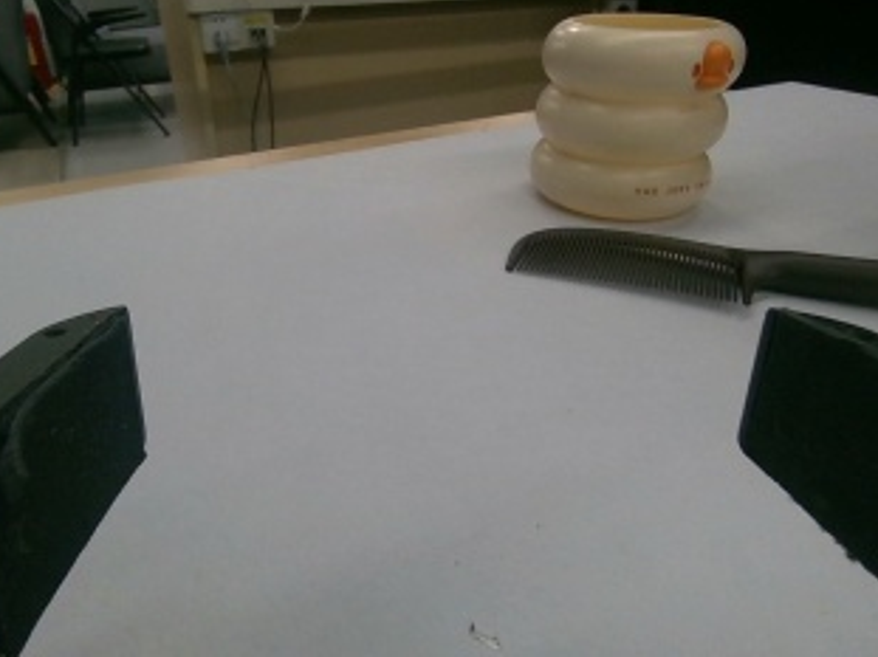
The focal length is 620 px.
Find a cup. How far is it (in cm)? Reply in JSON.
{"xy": [642, 69], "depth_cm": 30.0}
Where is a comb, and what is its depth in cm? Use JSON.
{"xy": [577, 255], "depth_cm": 30.2}
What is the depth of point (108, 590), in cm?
15.8
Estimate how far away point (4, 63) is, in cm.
294.5
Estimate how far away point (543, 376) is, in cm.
23.2
